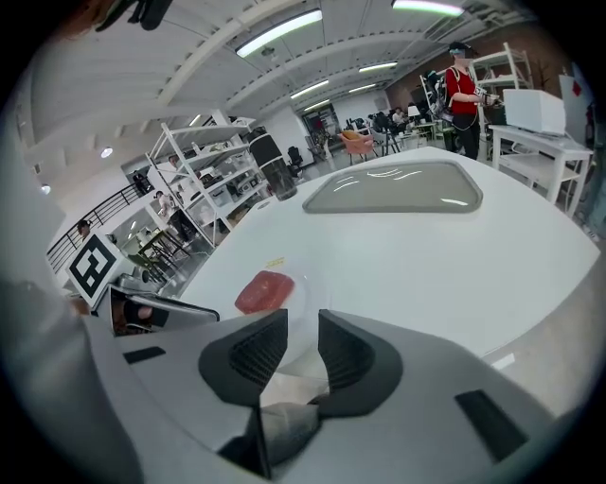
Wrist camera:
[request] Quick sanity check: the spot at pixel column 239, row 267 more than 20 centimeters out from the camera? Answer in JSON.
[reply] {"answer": true}
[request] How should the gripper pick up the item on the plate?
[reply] Close the jaws gently around its sides and lift slowly, so it isn't squashed and the plate isn't knocked.
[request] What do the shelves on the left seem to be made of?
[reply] They seem to be made of white-painted metal.
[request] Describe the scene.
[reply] A gripper reaches over a white table holding a reddish piece of what looks like meat on a plate, a grey tray and a dark cylindrical object. Behind it is a large indoor workspace with shelves, chairs and several people. One person in a red top stands near a white table on the right.
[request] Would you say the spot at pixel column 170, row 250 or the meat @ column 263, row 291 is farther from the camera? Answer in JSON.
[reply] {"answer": "spot at pixel column 170, row 250"}
